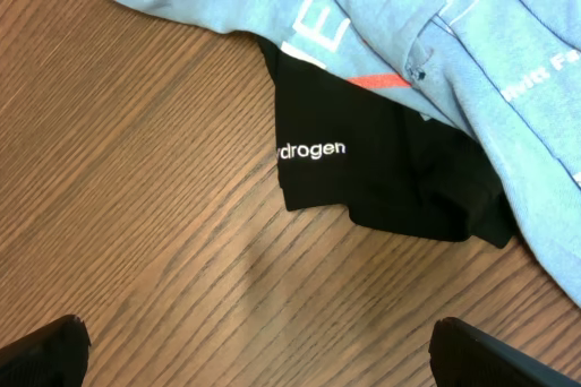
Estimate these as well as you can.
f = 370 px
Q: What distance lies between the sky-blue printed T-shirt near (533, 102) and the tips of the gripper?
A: 19.0 cm.
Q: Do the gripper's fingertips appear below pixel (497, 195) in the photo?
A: Yes.
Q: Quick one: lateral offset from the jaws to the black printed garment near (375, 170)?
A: 6.8 cm right.
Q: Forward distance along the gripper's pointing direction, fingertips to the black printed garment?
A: 13.2 cm.
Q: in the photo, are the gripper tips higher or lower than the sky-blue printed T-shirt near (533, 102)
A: Lower.
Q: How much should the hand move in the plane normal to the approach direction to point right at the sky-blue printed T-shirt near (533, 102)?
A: 14.1 cm right and 4.0 cm up.
